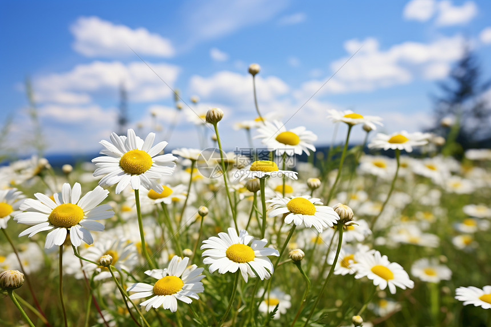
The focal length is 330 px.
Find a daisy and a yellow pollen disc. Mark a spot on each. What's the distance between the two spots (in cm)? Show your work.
Daisy: pixel (65, 214), depth: about 13.0 cm
Yellow pollen disc: pixel (65, 216), depth: about 13.0 cm
Offset across the image: about 0.1 cm
Depth offset = 13.0 - 13.0 = 0.0 cm
Straight-line distance = sqrt(offset across the image^2 + depth offset^2) = sqrt(0.1^2 + 0.0^2) = 0.1 cm
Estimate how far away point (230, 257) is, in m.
0.128
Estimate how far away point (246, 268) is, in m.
0.123
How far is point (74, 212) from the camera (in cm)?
13.1
